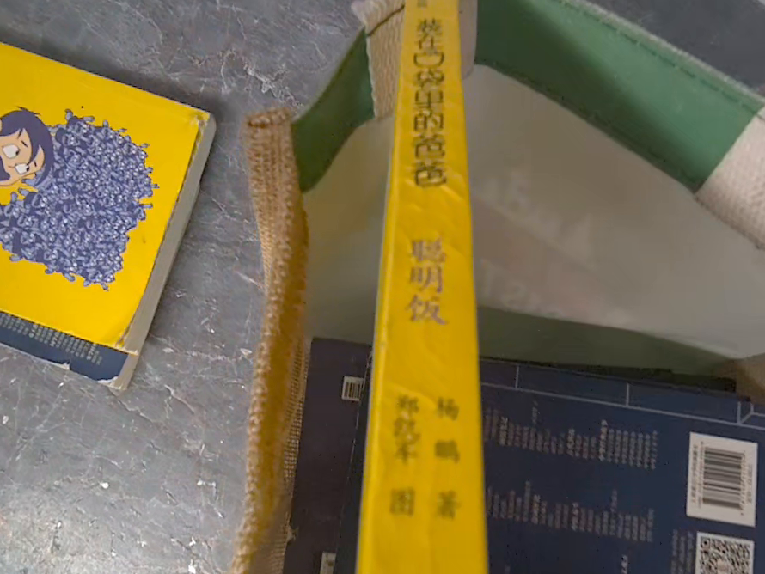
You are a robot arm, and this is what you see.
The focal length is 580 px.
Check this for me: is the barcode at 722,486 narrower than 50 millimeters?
Yes
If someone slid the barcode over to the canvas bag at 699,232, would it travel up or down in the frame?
up
